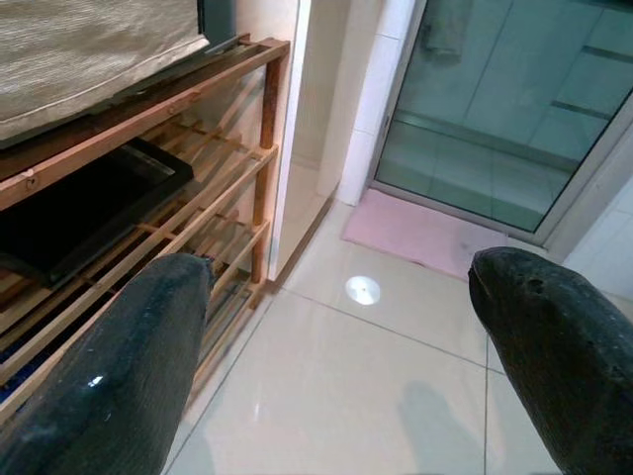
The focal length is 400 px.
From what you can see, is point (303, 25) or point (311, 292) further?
point (311, 292)

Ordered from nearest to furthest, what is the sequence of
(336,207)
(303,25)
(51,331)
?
(51,331) → (303,25) → (336,207)

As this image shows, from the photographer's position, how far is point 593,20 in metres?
1.011

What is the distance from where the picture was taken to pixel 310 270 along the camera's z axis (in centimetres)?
106.6

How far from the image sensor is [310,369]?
86.9 centimetres

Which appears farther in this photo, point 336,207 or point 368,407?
point 336,207

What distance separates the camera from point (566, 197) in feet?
3.899

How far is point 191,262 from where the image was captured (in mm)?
87

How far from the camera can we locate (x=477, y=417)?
2.779 feet

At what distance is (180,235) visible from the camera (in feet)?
1.725

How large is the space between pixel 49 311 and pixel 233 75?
13.45 inches

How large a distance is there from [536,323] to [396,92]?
1.198m

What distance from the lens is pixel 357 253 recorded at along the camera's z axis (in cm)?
113.6

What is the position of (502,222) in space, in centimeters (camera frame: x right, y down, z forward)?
(62.9, -2.9, 132.4)

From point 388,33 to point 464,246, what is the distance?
2.137ft

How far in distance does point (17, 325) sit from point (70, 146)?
231 mm

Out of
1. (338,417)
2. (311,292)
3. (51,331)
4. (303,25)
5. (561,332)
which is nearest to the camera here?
(561,332)

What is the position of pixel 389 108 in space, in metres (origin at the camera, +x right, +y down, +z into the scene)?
(0.222, -0.361, 1.176)

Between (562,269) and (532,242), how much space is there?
1.384 metres

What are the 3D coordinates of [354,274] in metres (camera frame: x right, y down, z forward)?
(0.109, 0.117, 1.077)

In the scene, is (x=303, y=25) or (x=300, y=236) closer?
(x=303, y=25)

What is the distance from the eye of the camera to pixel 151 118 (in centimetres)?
38.0

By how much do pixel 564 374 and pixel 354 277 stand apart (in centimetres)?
100.8
